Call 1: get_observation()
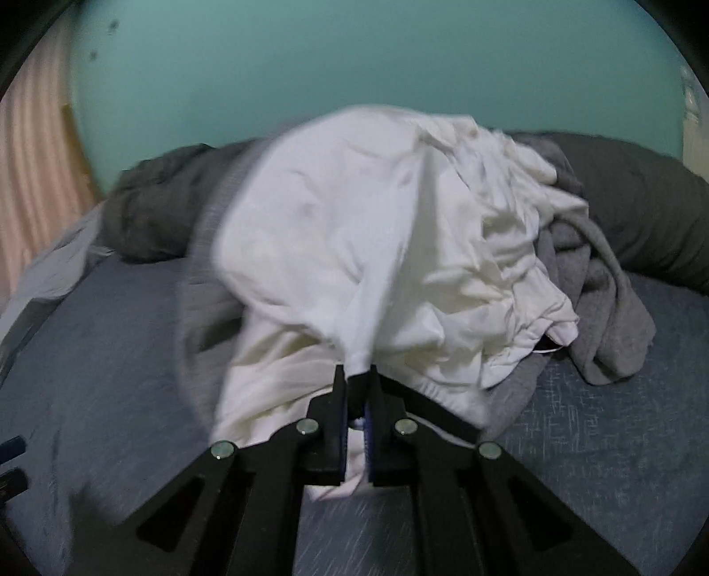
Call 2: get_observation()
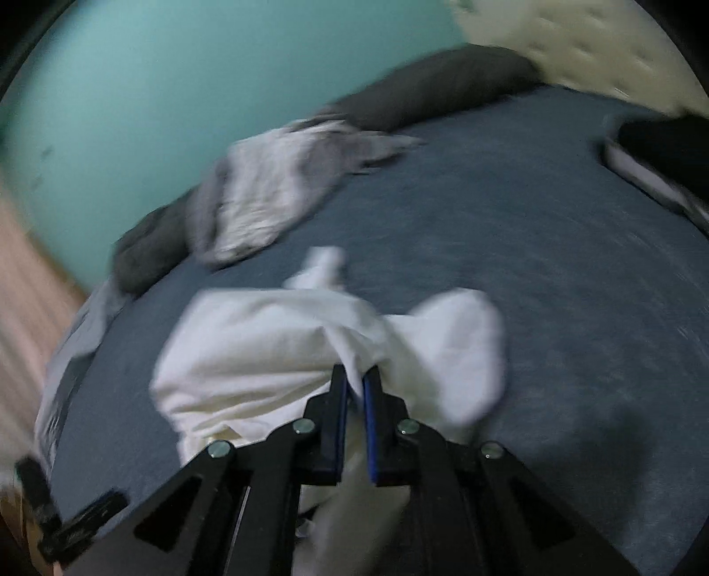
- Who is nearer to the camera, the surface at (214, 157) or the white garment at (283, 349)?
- The white garment at (283, 349)
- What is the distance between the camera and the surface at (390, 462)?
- Around 6.8 centimeters
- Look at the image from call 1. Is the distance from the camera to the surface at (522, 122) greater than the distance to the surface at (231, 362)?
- Yes
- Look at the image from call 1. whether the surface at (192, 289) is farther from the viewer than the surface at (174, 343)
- No
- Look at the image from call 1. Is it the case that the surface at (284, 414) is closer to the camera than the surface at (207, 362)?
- Yes
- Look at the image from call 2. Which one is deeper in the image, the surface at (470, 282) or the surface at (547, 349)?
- The surface at (470, 282)
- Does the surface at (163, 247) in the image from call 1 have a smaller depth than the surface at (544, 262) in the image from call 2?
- No
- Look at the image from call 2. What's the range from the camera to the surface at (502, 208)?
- Around 26.1 centimeters
